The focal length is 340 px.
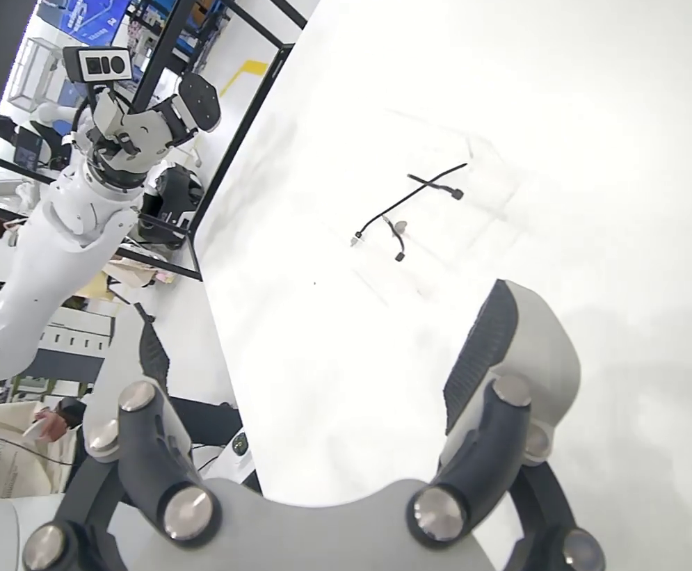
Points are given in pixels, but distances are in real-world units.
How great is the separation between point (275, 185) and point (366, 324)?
248 millimetres

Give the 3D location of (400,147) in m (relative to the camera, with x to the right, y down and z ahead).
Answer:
(0.046, -0.114, 0.278)

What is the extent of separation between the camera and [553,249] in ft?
0.574

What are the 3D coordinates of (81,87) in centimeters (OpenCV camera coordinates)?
(-29.9, -22.0, 33.9)

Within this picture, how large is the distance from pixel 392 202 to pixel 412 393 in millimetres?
143

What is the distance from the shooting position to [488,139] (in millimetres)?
220

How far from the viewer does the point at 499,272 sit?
0.192 meters

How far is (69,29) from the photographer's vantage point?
3.176m

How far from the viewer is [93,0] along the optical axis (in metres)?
3.112

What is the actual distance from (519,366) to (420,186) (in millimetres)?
193

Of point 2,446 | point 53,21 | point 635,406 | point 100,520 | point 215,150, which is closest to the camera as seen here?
point 100,520

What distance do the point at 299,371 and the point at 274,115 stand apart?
0.387m

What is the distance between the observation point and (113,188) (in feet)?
1.287

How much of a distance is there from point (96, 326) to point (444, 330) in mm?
3607

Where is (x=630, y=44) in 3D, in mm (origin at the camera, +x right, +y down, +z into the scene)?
(157, -131, 169)

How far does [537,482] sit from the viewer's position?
3.10 inches

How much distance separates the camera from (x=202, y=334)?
5.799 feet

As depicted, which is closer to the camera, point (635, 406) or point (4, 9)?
point (635, 406)

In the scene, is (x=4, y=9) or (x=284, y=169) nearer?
(x=284, y=169)

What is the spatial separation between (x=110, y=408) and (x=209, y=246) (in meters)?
0.485

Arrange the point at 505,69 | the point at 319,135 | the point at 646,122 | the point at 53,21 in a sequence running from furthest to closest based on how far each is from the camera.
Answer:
the point at 53,21, the point at 319,135, the point at 505,69, the point at 646,122

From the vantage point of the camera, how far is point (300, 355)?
0.294 metres

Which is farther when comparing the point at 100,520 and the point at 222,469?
the point at 222,469
